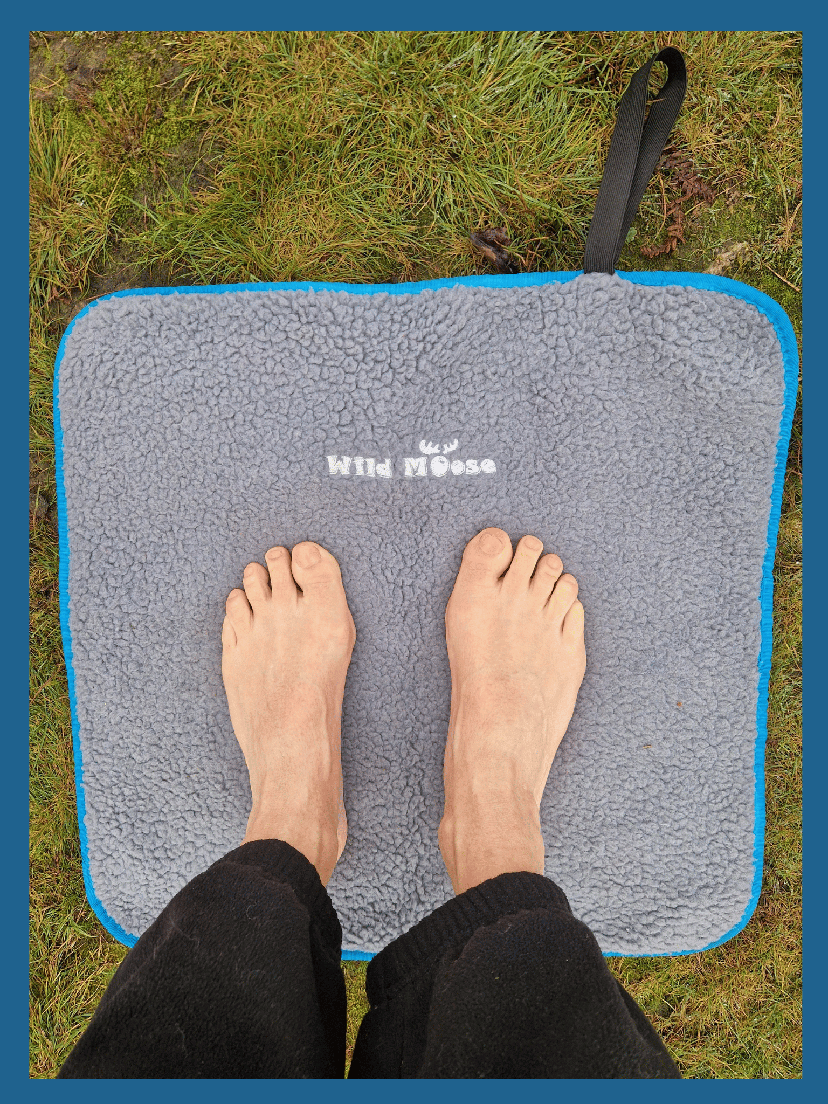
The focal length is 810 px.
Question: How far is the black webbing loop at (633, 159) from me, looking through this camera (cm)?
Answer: roughly 59.2 centimetres

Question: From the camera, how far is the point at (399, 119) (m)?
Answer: roughly 0.624 metres

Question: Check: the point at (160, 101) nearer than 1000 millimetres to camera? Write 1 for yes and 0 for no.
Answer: 1

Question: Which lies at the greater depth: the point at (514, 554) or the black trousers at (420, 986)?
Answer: the point at (514, 554)

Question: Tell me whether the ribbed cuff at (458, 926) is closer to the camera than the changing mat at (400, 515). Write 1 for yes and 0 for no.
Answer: 1

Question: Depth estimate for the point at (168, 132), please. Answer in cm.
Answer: roughly 63.9 centimetres

